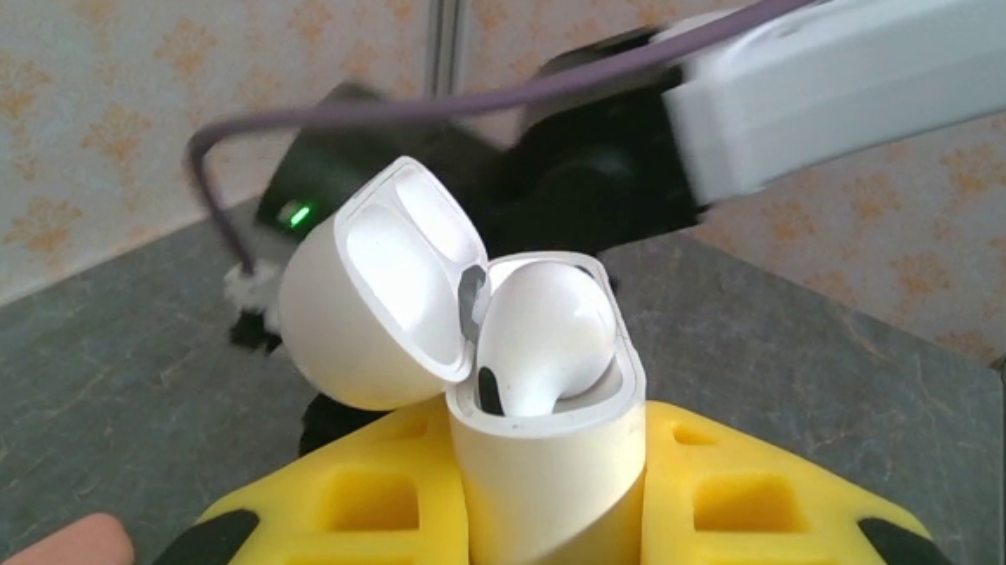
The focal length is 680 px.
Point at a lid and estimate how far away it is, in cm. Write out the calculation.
Position in the image: (384, 290)
Opposite edges: (324, 223), (460, 378)
Apparent span = sqrt((460 - 324)^2 + (378 - 223)^2) = 206 px
Real span ≈ 2.0 cm
Depth = focal length * real span / apparent span = 680 * 2.0 / 206 = 6.6 cm
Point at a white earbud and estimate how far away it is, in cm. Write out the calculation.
Position in the image: (548, 328)
Opposite edges: (477, 338), (614, 338)
Apparent span = 614 - 477 = 137 px
Real span ≈ 1.4 cm
Depth = focal length * real span / apparent span = 680 * 1.4 / 137 = 6.9 cm
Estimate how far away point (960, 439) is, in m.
0.55
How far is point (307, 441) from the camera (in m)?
0.31
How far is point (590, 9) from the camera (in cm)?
78.6
